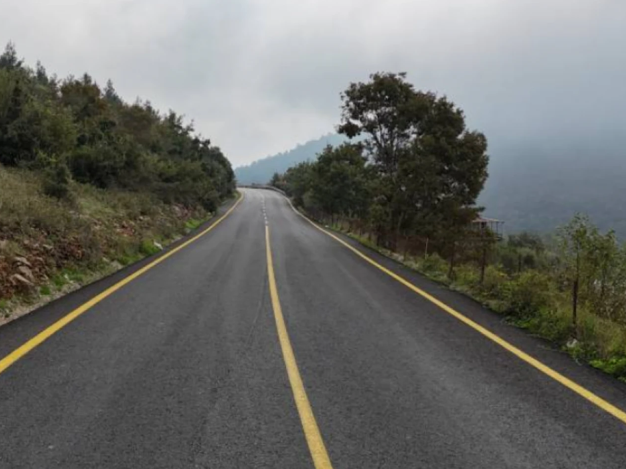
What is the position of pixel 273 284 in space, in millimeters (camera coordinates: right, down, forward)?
(-912, 1150, 11419)

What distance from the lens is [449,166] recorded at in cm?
2547

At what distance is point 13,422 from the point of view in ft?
13.1

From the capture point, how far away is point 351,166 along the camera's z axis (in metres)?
47.5

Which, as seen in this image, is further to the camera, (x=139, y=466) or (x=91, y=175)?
(x=91, y=175)

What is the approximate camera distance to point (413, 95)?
2785 cm

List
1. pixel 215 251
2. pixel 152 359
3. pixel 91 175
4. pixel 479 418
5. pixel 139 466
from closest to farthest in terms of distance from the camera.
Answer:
pixel 139 466
pixel 479 418
pixel 152 359
pixel 215 251
pixel 91 175

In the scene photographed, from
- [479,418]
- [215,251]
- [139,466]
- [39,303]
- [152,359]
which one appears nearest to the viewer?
[139,466]

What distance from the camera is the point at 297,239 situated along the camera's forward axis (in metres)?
25.4

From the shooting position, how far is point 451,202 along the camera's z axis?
25225 millimetres

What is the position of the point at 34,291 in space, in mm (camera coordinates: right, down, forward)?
(-4923, 1002, 8570)

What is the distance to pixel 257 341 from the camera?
6.67 meters

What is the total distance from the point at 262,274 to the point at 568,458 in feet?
31.4

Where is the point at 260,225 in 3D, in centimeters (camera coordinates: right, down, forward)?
(-361, -59, 3409)

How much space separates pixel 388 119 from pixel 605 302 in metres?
20.4

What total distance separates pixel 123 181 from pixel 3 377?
21.2m

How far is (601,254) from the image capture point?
10.1 meters

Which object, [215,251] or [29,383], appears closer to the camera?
[29,383]

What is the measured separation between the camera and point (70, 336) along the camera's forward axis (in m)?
6.41

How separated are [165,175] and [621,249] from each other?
1021 inches

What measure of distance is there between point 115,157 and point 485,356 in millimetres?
20822

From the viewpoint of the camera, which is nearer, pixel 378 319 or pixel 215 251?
pixel 378 319

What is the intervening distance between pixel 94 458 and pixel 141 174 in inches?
989
